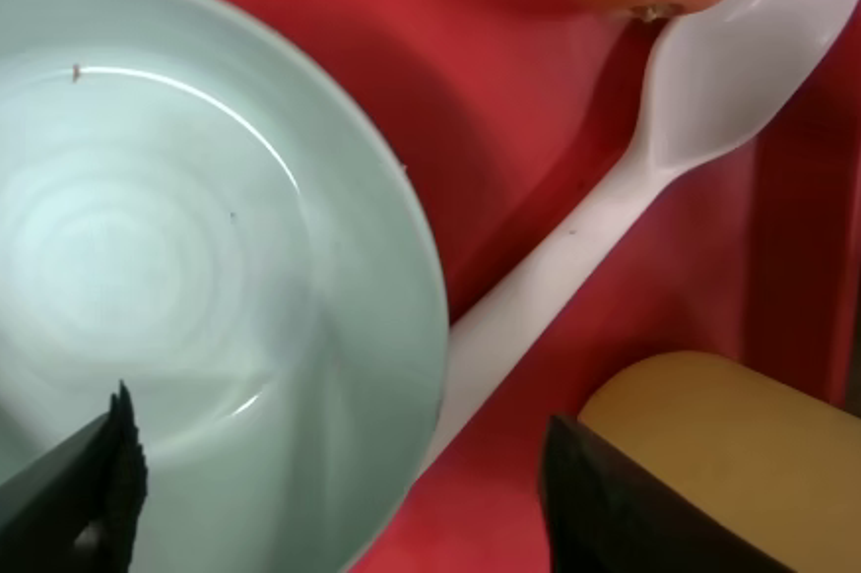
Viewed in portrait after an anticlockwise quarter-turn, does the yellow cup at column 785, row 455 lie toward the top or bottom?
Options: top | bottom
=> top
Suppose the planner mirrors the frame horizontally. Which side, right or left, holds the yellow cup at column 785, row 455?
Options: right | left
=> left
